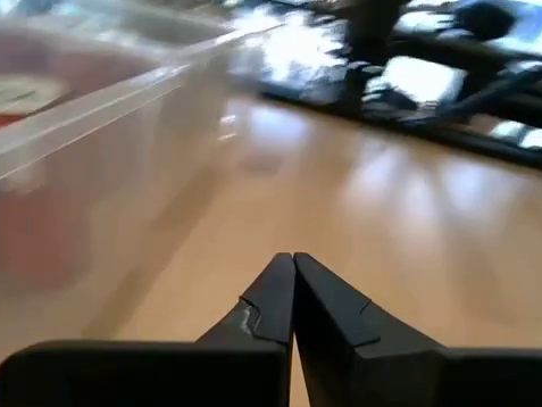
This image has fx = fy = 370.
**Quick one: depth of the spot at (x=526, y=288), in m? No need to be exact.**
0.37m

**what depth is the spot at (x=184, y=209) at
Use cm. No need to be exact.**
35cm

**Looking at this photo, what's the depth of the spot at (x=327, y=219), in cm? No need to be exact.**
39cm

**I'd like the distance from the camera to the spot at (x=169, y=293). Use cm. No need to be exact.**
26cm

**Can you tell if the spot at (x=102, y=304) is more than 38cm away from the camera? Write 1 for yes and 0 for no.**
0

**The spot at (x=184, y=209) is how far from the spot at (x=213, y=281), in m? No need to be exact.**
0.10m

